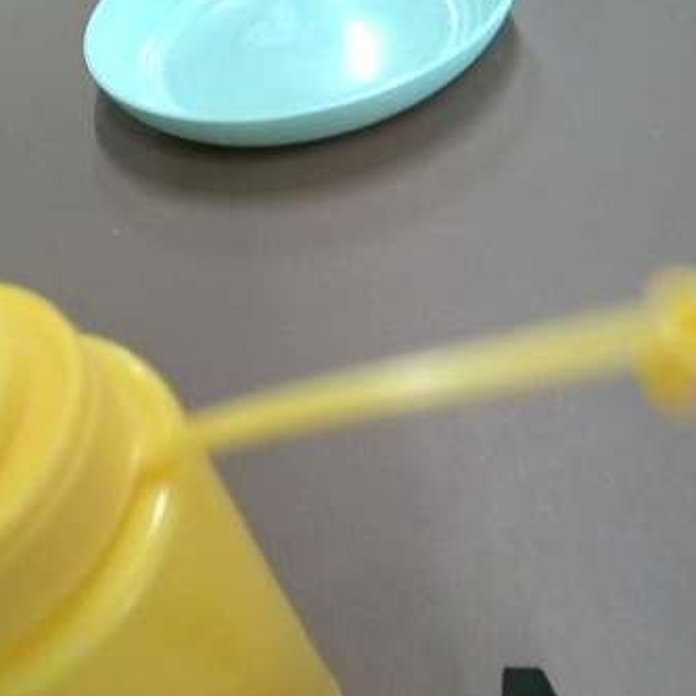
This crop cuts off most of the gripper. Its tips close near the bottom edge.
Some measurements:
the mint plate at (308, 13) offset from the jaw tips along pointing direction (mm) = 247
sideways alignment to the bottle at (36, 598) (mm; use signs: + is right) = -15
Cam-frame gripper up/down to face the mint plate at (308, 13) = up
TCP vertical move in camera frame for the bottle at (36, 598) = up
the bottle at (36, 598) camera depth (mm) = 67
